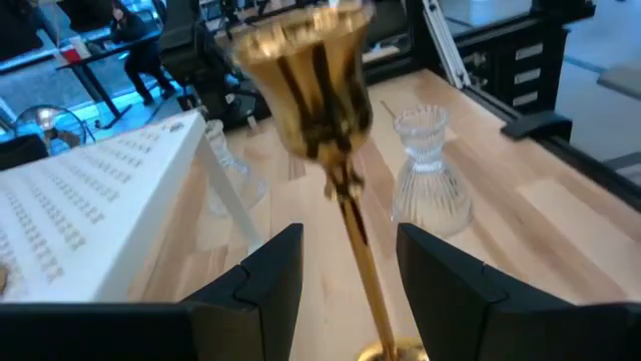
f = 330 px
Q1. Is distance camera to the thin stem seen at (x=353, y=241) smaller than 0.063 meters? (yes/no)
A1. no

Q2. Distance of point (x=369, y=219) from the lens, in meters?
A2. Depth: 0.326 meters.

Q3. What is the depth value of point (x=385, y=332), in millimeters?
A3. Approximately 144 millimeters.

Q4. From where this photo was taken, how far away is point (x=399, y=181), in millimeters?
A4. Point (x=399, y=181) sits about 311 millimeters away.

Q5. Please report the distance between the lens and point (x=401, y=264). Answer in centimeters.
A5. About 10.0 centimeters from the camera.

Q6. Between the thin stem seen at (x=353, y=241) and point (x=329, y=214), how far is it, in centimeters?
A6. My estimate is 23.9 centimeters.

